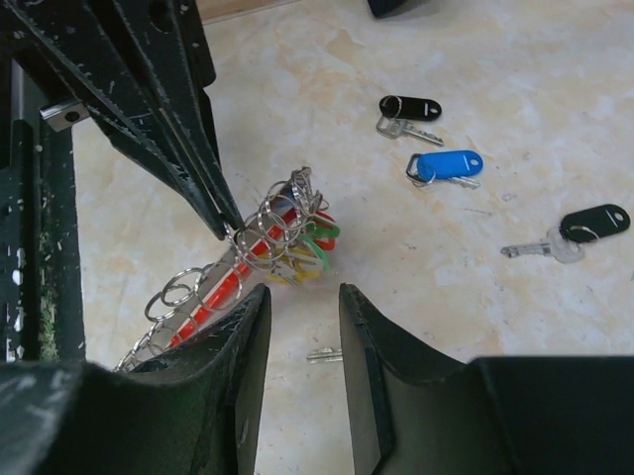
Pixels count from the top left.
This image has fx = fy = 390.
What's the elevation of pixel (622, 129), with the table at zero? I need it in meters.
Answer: 0.000
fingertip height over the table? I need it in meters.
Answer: 0.110
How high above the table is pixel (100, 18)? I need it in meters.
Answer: 0.172
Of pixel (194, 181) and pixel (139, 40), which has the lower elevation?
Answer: pixel (194, 181)
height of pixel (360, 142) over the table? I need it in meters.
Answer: 0.000
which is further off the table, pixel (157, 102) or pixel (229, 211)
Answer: pixel (157, 102)
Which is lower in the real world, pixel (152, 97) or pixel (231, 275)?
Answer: pixel (231, 275)
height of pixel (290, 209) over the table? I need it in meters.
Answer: 0.098
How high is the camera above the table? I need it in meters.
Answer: 0.255
